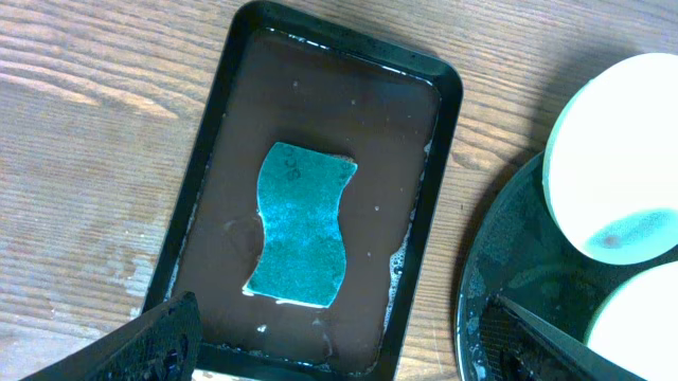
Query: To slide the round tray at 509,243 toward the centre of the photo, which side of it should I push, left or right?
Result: right
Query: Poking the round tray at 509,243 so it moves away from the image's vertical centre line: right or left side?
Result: left
